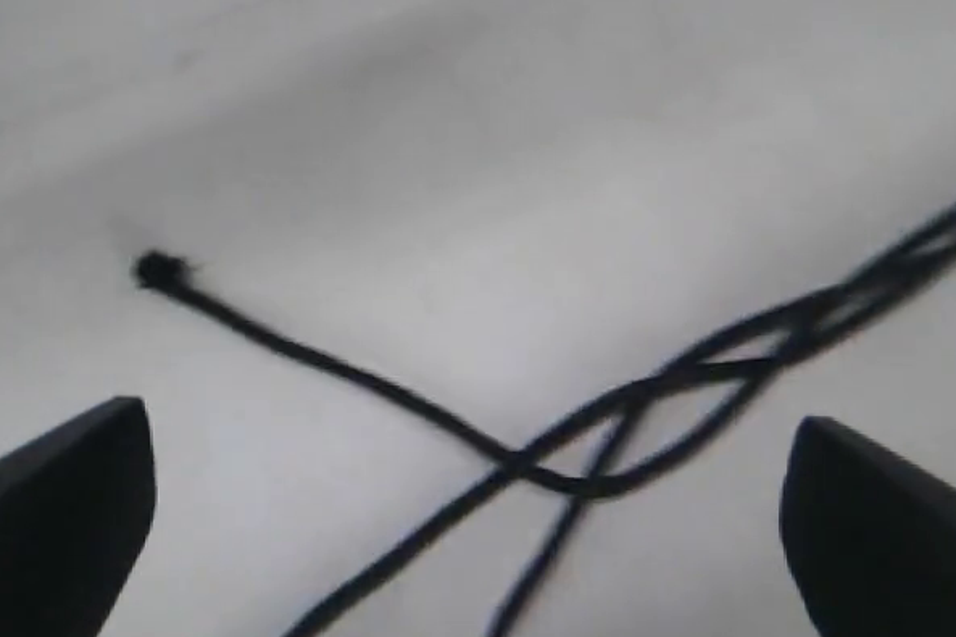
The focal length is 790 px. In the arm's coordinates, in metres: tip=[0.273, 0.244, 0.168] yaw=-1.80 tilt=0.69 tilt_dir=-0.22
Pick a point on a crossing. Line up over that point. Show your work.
Crossing: at (581, 478)
Where the gripper would land: (447, 517)
Error right in the picture ≈ 0.049 m
Error up in the picture ≈ 0.014 m
Picture right, in the arm's axes = (cos(yaw), sin(yaw)) = (cos(-1.80), sin(-1.80)) = (-0.227, -0.974)
Picture up, in the arm's axes = (-sin(yaw), cos(yaw)) = (0.974, -0.227)
Move = error right · picture right + error up · picture up = 0.049 · (-0.227, -0.974) + 0.014 · (0.974, -0.227) = (0.003, -0.051) m
New position = tip + move = (0.273, 0.244) + (0.003, -0.051) = (0.276, 0.193) m
Length of the move = √(0.003² + (-0.051)²) = 0.051 m
Lined up to begin with (within 0.02 m)? 0.051 ≥ 0.02, so no
